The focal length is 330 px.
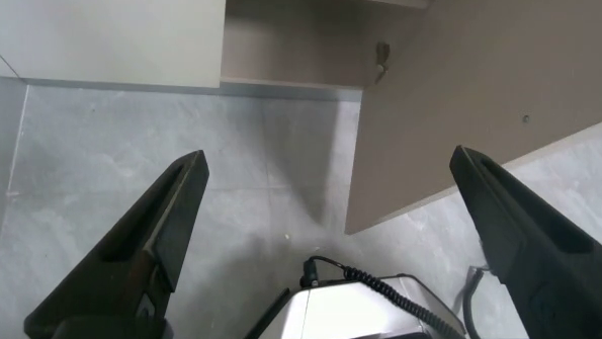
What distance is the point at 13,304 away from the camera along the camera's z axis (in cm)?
60.7

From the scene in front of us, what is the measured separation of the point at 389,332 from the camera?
534mm

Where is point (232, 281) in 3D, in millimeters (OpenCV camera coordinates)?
(-148, 244, 723)

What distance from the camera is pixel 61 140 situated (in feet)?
2.373

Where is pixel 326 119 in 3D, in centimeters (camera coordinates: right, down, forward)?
(7.2, -13.7, 92.7)

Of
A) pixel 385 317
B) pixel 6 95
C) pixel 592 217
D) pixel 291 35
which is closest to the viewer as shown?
pixel 385 317

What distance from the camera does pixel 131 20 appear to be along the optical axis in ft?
1.770

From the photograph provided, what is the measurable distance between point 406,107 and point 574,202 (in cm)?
88.3

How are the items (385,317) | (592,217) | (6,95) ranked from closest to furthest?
(385,317) < (6,95) < (592,217)

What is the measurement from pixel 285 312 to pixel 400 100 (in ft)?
1.421

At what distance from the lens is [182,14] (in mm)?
541

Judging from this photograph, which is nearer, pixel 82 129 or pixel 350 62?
pixel 82 129

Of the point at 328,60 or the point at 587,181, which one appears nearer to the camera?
the point at 328,60

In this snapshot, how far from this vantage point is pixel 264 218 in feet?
2.598

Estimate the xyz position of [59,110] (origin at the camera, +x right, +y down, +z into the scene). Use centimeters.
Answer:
(-53.3, -12.9, 74.1)

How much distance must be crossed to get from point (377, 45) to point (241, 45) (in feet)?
1.036

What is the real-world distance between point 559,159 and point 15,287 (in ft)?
4.988

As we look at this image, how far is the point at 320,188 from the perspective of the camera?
2.812ft

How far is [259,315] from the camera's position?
714 mm

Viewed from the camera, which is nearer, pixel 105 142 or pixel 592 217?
pixel 105 142

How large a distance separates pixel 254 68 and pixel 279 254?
0.428 metres

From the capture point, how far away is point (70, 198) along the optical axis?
0.692m

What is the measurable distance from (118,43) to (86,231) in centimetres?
37.8
